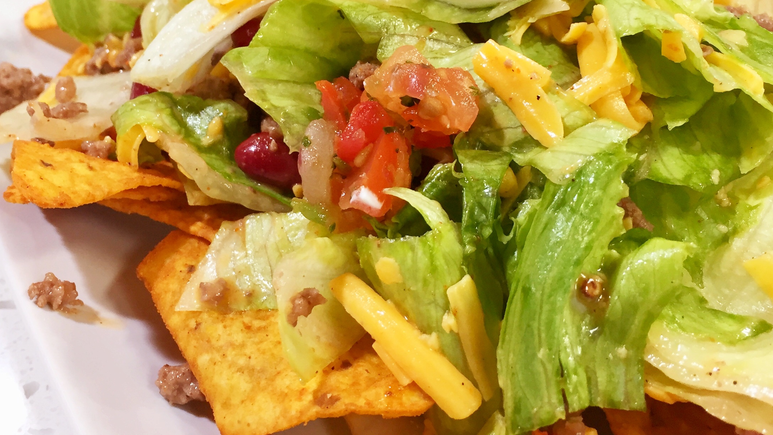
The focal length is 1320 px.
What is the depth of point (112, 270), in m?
0.236
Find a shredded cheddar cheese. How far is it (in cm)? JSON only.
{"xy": [407, 347], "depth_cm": 20.0}
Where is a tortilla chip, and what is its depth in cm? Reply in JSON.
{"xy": [261, 361], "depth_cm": 21.1}
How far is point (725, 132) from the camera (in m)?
0.229
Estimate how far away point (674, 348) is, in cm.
19.8
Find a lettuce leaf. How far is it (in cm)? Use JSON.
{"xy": [560, 318], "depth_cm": 19.3}
